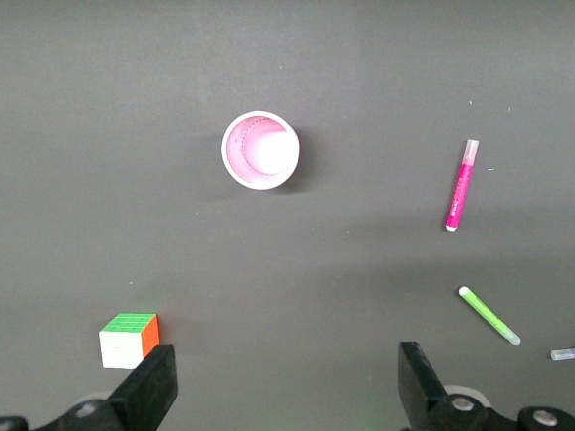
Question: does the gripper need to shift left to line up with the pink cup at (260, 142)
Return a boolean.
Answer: True

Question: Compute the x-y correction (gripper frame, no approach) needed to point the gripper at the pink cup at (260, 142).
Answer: Move 2.5 inches left and 5.7 inches up.

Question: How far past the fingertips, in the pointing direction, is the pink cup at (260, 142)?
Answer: 15.1 inches or so.

